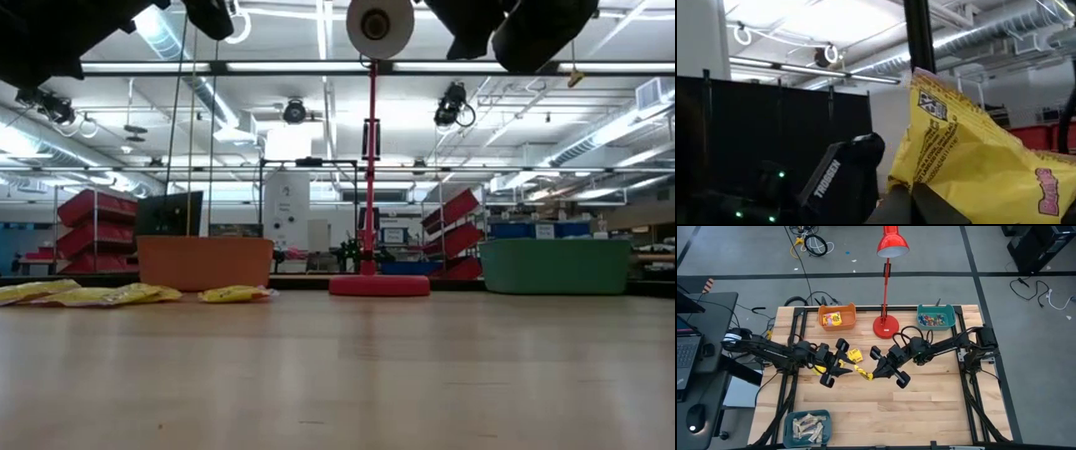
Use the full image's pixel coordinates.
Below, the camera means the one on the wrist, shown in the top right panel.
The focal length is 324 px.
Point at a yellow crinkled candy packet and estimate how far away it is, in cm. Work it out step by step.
Pixel: (978, 176)
Edge pixels: (906, 129), (1065, 213)
Size in the image = sqrt((1065 - 906)^2 + (213 - 129)^2) = 180 px
True size ≈ 6.5 cm
Distance = focal length * true size / size in the image = 324 * 6.5 / 180 = 11.7 cm
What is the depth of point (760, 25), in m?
4.134
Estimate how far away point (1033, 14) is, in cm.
397.5
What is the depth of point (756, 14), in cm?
389.8
